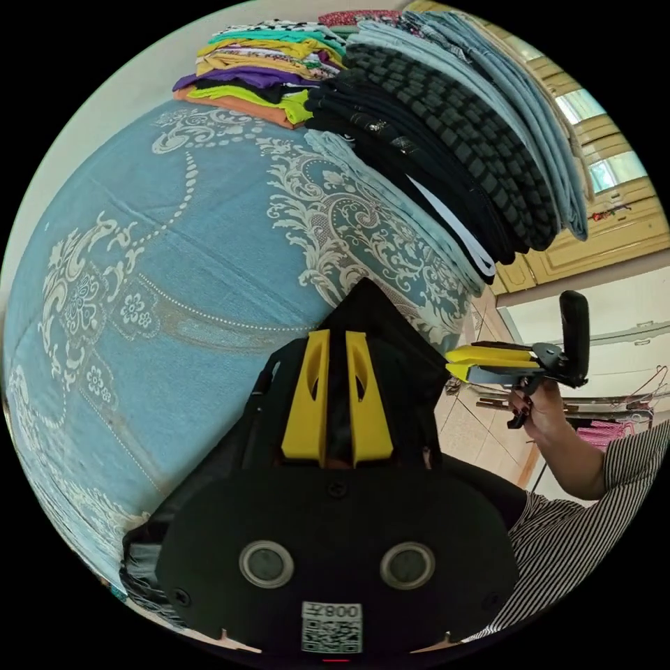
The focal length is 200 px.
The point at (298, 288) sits 6.9 in from the camera.
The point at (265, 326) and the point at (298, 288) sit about 1.8 in from each other.
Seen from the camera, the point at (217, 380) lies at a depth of 5.7 in.
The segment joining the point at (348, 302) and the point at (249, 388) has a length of 4.6 in.
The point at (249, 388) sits 6.1 in from the camera.
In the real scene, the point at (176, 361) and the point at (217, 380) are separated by 1.6 in, point to point.
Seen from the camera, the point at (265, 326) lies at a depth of 6.4 in.
